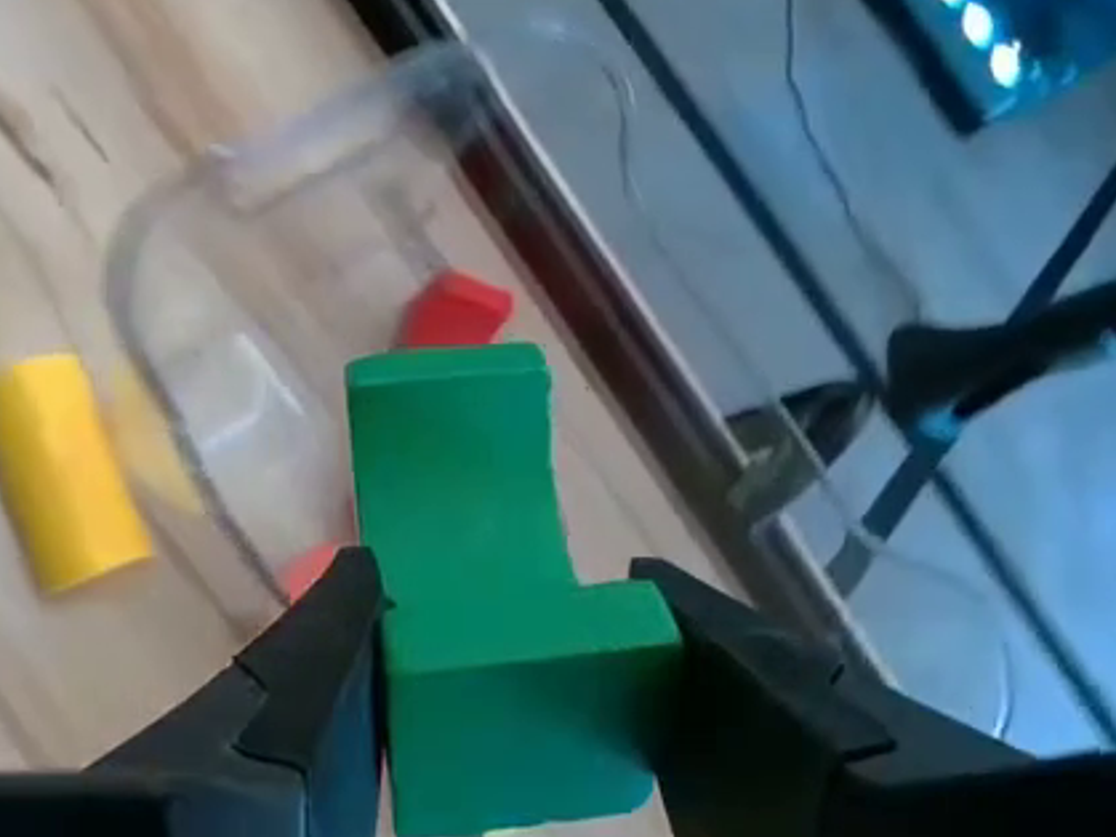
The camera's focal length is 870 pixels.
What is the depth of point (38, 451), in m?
0.23
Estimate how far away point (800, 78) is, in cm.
189.7
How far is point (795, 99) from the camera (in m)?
1.87
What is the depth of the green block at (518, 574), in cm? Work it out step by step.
Real size ~ 5.8 cm
Opposite edges: (491, 345), (548, 821)
Size in pixels = sqrt((548 - 491)**2 + (821 - 345)**2) = 479 px
Distance from the camera = focal length * real size / size in pixels = 870 * 5.8 / 479 = 10.5 cm
